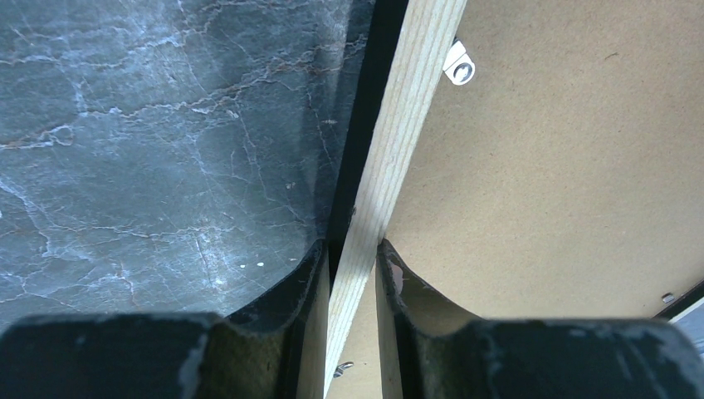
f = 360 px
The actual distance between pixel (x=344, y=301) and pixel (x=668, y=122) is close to 154 mm.
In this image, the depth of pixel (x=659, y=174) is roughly 169 mm.
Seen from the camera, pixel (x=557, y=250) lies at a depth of 193 mm.
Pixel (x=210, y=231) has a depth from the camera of 135 mm.
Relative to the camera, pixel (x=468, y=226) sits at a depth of 162 mm.
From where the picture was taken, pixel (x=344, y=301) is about 154 mm away.
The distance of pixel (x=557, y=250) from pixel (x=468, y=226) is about 67 mm.
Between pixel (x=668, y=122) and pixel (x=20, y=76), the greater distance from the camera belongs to pixel (x=668, y=122).
